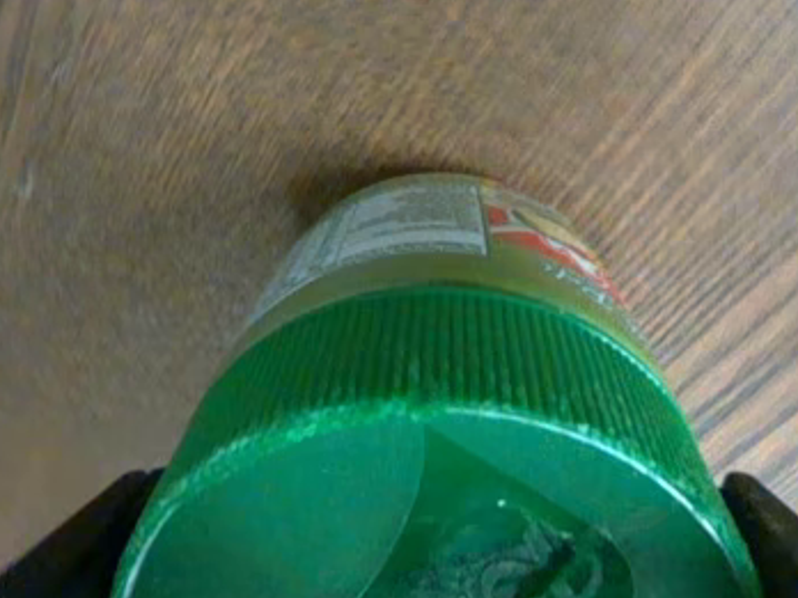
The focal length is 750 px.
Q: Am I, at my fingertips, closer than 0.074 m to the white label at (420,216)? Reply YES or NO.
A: YES
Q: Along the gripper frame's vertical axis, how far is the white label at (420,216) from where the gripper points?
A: up by 0.030 m
